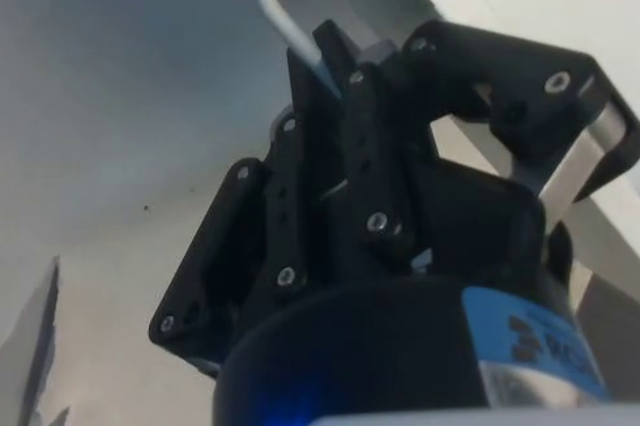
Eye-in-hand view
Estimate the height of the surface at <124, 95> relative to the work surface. Its height is 0 mm.
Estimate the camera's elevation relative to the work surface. It's 508 mm up.
